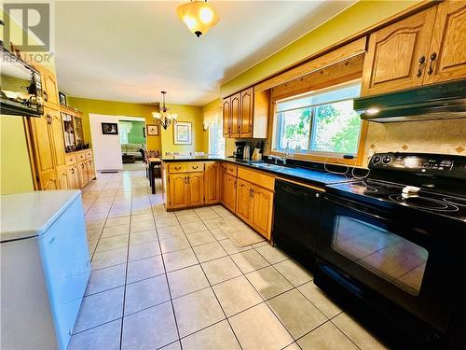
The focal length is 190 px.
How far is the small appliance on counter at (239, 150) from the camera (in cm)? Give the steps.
Opposite edges: (241, 140), (238, 159)
Real size ≈ 36.6 cm
Size in pixels = √((241 − 238)² + (159 − 140)²) = 19 px
Distance = focal length × real size ÷ size in pixels = 190 × 36.6 ÷ 19 = 366.0 cm
